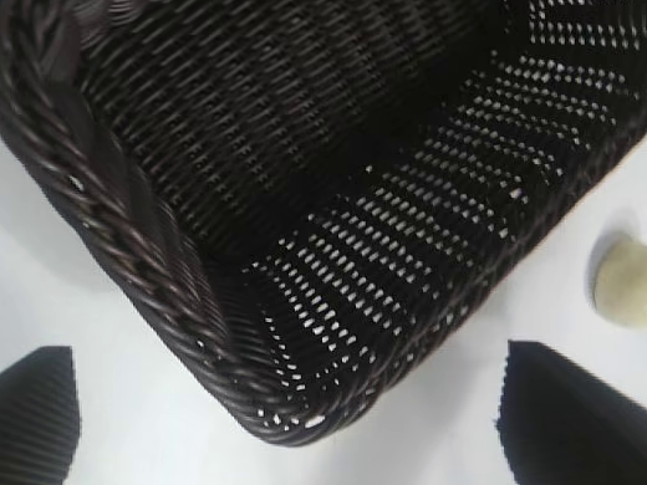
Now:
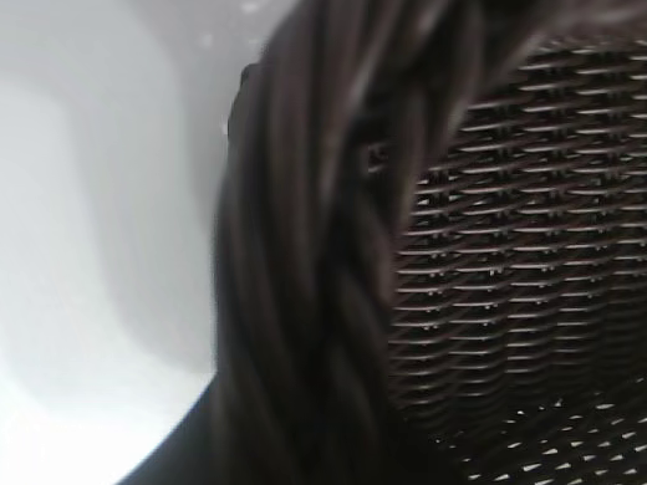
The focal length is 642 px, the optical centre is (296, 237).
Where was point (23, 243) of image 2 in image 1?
[1, 192]
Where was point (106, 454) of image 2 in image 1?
[104, 310]
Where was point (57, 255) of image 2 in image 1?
[25, 193]
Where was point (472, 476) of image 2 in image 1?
on the gripper
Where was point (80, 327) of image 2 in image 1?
[56, 234]
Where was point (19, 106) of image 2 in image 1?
out of view
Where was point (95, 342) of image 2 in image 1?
[69, 241]
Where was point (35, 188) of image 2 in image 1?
out of view
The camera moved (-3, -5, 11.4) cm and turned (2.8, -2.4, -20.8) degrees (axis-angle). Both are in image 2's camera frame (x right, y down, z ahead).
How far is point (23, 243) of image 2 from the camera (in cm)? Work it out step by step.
Match in image 1: (1, 192)
Lens distortion: small
With the camera's turn undone = (1, 192) rotated by (-2.8, 2.4, 20.8) degrees = (63, 129)
Parallax in y = 129 − 243 = -114 px
Pixels from centre = 129 − 237 = -108 px
Depth = (focal length × move down − pixels from centre × move ahead) ÷ parallax = (642 × (-5) − (-108) × 11.4) ÷ (-114) = (-3210 − (-1231.2)) ÷ (-114) = -1978.8 ÷ (-114) = 17.4 cm
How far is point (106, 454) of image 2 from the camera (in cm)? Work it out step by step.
Match in image 1: (104, 310)
Lens distortion: small
With the camera's turn undone = (104, 310) rotated by (-2.8, 2.4, 20.8) degrees = (113, 272)
Parallax in y = 272 − 454 = -182 px
Pixels from centre = 272 − 237 = 35 px
Depth = (focal length × move down − pixels from centre × move ahead) ÷ parallax = (642 × (-5) − 35 × 11.4) ÷ (-182) = (-3210 − 399) ÷ (-182) = -3609 ÷ (-182) = 19.8 cm
